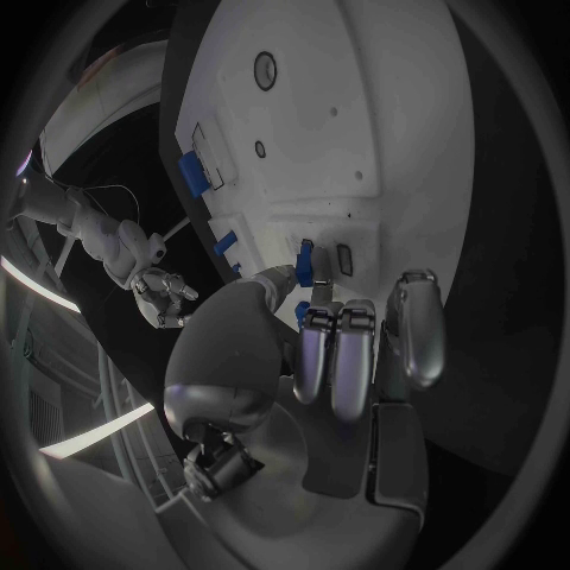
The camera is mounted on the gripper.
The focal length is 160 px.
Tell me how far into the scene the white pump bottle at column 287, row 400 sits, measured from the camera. not in view
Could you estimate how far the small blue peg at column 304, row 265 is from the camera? 132 mm
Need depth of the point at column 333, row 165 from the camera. 87 mm
